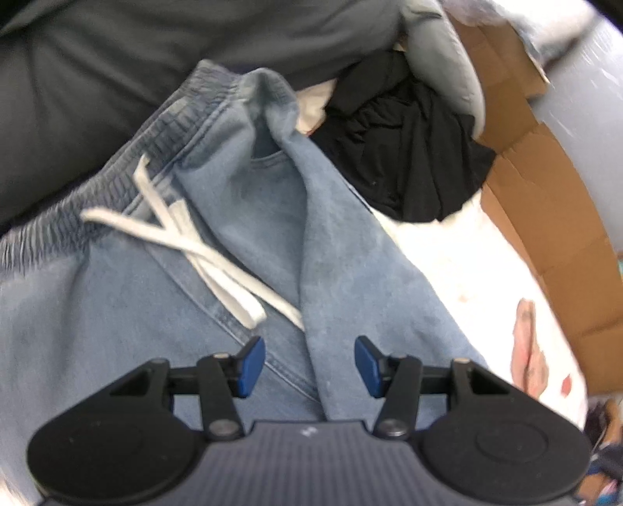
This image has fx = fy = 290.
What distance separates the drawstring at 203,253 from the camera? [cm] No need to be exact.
Its depth is about 22 centimeters.
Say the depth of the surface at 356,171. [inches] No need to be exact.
Somewhere near 13 inches.
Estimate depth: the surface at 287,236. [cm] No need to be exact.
I'd say 26 centimeters.
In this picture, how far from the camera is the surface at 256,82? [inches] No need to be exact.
That's 9 inches.
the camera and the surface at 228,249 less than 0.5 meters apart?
yep
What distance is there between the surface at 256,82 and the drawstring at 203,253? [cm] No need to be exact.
Around 17 centimeters, point to point.
